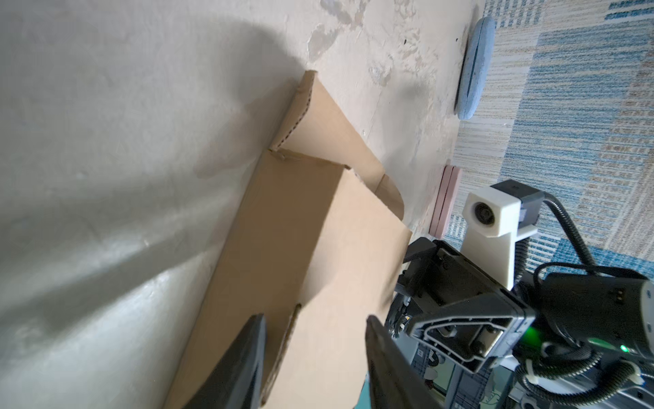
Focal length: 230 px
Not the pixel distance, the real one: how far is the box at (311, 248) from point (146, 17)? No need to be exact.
96 millimetres
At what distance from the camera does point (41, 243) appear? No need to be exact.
70 millimetres
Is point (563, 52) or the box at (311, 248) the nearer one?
the box at (311, 248)
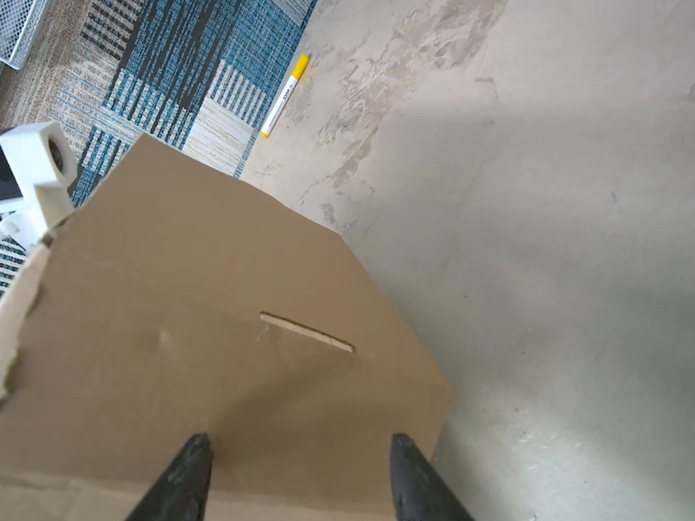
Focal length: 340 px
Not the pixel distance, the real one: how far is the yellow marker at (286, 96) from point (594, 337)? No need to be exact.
526 millimetres
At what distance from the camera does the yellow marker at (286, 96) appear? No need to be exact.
558 millimetres
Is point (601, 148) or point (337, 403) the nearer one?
point (337, 403)
